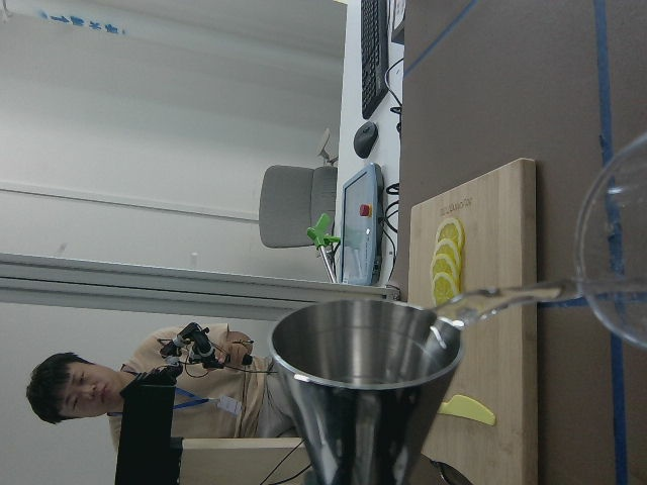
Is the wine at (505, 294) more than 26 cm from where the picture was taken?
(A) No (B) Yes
(B)
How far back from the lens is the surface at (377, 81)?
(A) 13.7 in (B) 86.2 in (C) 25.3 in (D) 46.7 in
(D)
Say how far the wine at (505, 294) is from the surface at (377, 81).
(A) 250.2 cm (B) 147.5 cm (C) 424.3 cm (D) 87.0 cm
(D)
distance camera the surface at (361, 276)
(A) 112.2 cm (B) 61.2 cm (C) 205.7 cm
(A)
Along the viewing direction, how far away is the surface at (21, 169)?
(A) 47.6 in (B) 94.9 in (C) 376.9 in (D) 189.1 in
(B)
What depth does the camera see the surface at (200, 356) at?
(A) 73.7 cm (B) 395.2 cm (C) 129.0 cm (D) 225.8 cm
(C)
